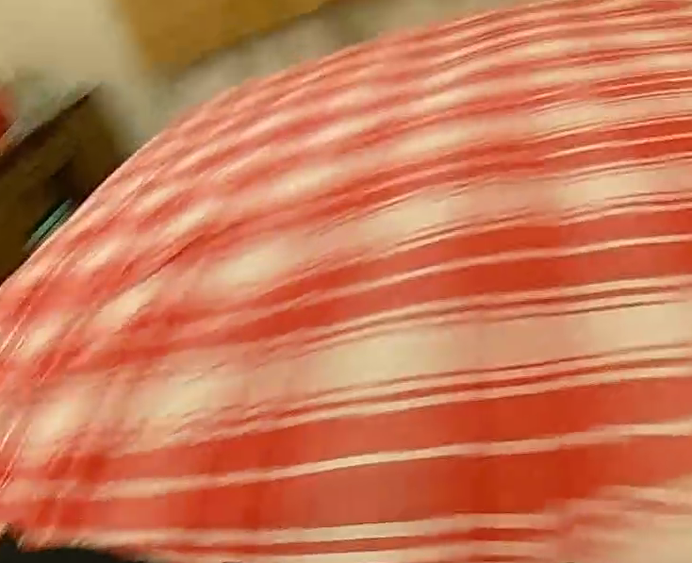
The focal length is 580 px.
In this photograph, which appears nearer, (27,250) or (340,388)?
(340,388)

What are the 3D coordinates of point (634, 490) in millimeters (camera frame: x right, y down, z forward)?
(120, 82, 207)

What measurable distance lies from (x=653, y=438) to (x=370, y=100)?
0.71 m

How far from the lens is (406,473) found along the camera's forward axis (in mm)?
275

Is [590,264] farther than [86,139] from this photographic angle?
No

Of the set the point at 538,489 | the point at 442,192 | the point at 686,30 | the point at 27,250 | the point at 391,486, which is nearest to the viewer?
the point at 538,489

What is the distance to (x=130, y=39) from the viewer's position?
7.437 ft

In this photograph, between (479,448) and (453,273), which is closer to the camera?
(479,448)

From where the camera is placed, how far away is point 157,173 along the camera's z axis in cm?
101.9

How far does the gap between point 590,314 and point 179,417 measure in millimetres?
284

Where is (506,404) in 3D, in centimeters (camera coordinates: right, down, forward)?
(8.3, 6.1, 28.6)

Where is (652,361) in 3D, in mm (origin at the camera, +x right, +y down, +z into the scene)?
(157, 35, 267)

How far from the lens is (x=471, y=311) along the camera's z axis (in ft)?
1.18

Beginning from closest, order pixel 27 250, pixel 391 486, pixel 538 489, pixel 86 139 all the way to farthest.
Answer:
pixel 538 489
pixel 391 486
pixel 27 250
pixel 86 139

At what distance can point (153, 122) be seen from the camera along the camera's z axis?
257.2 cm

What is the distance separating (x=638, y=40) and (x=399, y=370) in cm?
67.7

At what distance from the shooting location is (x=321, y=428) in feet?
1.07

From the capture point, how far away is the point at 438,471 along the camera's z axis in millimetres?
268

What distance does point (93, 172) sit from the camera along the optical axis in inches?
99.40

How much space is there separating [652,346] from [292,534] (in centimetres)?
21.4

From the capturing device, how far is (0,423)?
522 mm

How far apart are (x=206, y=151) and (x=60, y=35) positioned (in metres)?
2.00

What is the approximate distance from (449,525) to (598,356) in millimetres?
124
